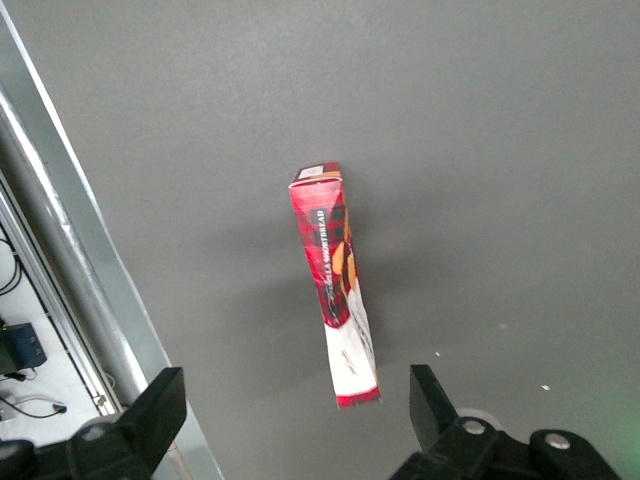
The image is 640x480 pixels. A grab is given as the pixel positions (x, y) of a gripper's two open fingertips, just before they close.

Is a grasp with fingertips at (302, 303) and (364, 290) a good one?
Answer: Yes

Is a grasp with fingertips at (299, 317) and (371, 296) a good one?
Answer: Yes

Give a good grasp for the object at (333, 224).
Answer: [[307, 297], [356, 287]]

